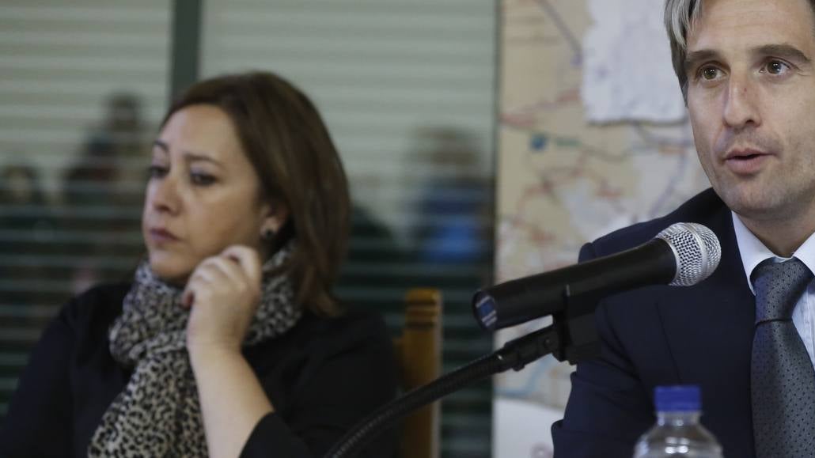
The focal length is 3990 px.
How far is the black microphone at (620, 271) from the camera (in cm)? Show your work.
Edges: (472, 302), (720, 246)
Physical span across the line of sight ≈ 20.5 cm
Apparent span = sqrt((720 - 472)^2 + (302 - 246)^2) = 254 px
Depth = focal length * physical span / apparent span = 3990 * 20.5 / 254 = 322.0 cm
